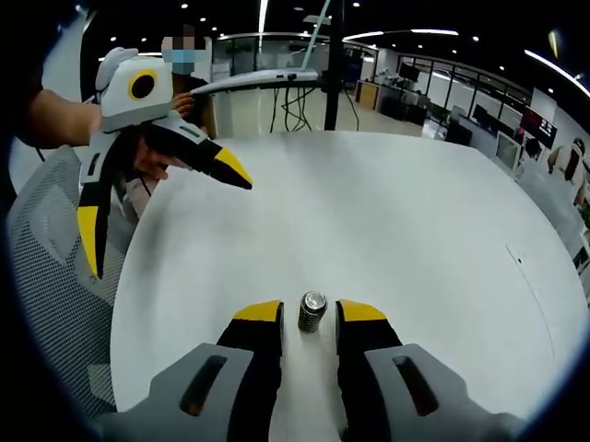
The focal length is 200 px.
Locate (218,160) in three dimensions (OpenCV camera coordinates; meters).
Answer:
(-0.080, -0.054, 0.168)

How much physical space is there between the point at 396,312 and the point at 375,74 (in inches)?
230.64

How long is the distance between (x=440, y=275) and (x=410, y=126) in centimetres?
457.6

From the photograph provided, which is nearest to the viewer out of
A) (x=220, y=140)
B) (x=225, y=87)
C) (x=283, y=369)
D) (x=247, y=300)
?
(x=283, y=369)

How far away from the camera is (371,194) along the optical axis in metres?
0.276

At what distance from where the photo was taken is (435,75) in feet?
10.569

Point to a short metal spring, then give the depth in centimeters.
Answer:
(312, 312), 10.7 centimeters

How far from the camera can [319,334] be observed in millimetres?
135

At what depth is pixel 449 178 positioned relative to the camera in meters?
0.351

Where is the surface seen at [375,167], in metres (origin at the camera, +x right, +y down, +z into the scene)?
(0.138, -0.096, 0.343)

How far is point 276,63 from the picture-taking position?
3.813 meters

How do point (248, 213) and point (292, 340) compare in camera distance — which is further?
point (248, 213)

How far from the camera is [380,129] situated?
2979mm

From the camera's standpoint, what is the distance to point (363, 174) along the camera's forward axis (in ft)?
1.043

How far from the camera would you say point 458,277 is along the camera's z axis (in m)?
0.169

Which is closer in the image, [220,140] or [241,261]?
[241,261]

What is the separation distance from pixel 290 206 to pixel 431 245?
18.8 centimetres

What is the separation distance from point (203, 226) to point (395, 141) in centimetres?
51.2
